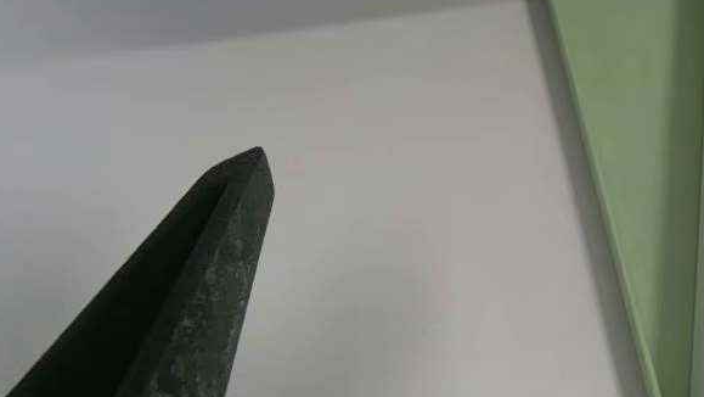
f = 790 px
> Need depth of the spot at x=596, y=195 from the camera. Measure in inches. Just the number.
11.6
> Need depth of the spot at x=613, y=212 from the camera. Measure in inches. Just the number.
11.3
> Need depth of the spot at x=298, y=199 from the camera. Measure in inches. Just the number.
12.2
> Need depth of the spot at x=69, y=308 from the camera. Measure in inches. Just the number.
12.0
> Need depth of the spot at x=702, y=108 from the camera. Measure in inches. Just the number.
11.8
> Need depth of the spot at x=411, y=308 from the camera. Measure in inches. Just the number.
11.3
